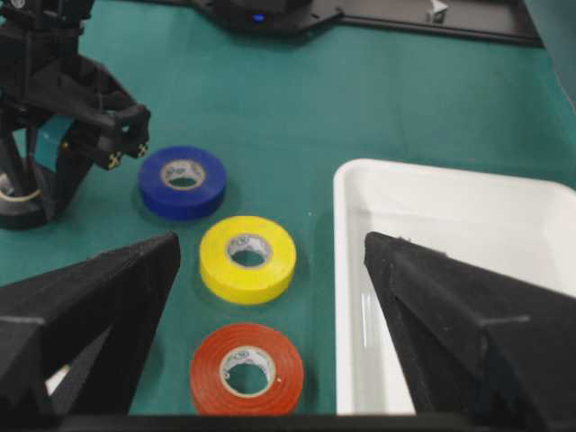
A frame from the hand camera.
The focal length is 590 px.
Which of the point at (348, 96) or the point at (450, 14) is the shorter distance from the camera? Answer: the point at (348, 96)
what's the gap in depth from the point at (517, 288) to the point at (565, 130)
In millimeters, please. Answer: about 557 millimeters
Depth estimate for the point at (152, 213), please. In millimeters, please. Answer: about 487 millimeters
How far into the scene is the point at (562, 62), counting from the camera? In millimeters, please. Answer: about 701 millimeters
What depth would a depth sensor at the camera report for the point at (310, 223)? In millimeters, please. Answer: about 503 millimeters
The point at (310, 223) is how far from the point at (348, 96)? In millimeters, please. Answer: about 207 millimeters
